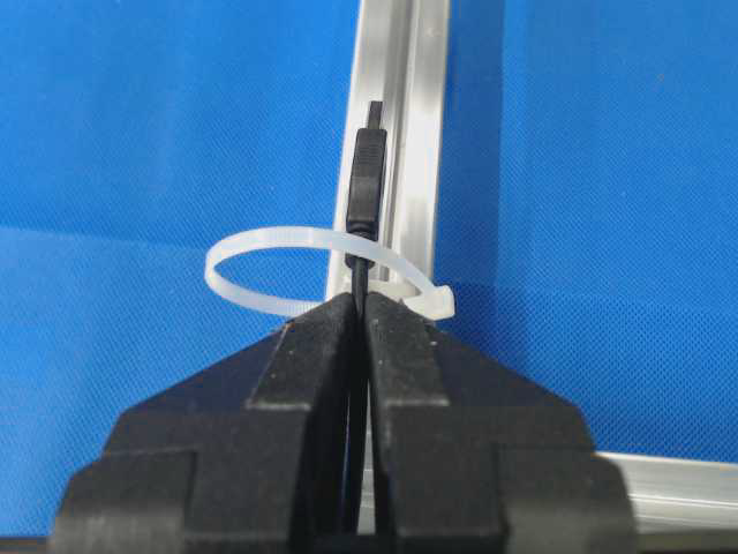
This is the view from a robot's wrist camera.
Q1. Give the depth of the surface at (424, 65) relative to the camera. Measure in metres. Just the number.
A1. 0.241

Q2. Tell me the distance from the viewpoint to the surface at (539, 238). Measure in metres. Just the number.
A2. 0.246

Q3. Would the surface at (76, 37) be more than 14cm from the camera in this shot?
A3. Yes.

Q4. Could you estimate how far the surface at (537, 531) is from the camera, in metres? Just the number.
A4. 0.065

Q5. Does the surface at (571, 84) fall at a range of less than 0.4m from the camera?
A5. Yes.

